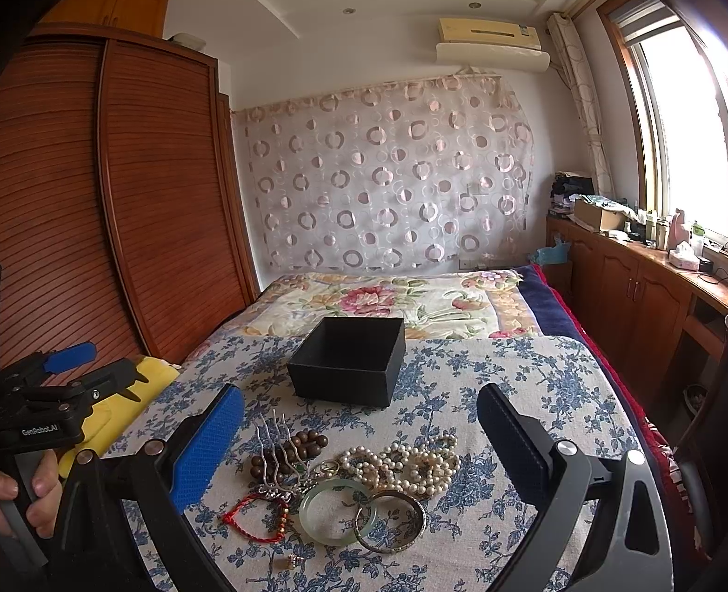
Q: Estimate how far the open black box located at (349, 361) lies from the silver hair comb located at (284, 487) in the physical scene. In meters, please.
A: ~0.224 meters
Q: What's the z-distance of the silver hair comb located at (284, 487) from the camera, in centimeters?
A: ~22.9 centimeters
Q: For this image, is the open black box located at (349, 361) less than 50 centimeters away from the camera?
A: yes
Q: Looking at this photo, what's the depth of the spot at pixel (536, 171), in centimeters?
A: ~177.4 centimeters
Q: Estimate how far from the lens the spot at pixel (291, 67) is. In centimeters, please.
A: ~176.4 centimeters
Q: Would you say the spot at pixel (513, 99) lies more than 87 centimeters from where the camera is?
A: yes
